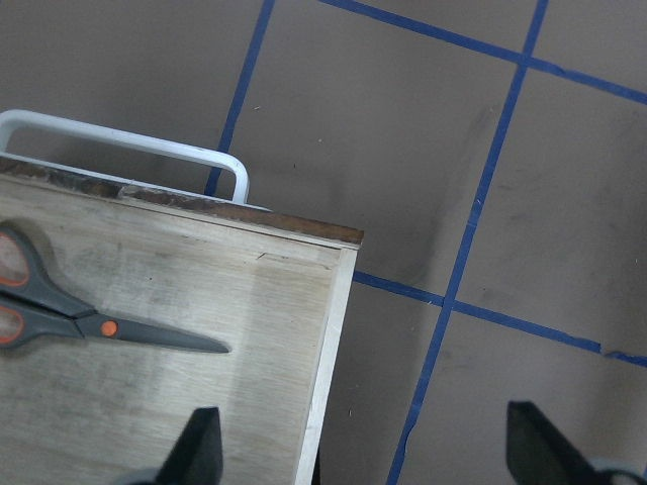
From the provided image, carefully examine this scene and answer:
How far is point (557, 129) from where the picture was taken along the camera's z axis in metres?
0.44

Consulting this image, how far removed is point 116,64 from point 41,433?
0.32 m

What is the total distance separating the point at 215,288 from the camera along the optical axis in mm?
326

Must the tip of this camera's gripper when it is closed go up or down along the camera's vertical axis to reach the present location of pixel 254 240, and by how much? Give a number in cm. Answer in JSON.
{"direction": "up", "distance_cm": 6.0}

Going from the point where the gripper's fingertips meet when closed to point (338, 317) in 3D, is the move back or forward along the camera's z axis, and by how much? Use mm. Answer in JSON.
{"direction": "forward", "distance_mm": 122}

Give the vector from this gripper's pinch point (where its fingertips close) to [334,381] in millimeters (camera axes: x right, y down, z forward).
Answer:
(-3, 72, 285)

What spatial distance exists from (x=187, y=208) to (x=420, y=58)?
0.28m

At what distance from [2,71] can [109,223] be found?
0.765 ft

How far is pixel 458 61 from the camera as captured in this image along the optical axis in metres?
0.44

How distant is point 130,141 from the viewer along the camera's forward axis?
11.75 inches

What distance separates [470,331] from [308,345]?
0.630 feet

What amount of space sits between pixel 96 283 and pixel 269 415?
15.0cm

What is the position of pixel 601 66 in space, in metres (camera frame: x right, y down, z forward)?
(0.260, -0.168, 0.440)

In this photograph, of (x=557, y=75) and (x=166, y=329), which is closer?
(x=166, y=329)

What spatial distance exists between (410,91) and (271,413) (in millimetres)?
307

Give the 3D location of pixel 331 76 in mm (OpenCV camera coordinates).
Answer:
(6, -156, 435)

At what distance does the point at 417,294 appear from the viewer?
44.4 cm

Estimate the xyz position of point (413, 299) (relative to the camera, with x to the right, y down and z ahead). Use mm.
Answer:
(84, 52, 444)

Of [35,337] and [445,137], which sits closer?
[35,337]

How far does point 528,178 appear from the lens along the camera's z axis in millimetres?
442

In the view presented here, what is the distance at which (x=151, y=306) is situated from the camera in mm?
323

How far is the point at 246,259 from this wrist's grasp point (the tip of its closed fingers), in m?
0.19

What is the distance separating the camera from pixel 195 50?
0.43m

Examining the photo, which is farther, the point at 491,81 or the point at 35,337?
the point at 491,81

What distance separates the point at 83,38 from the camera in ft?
1.41
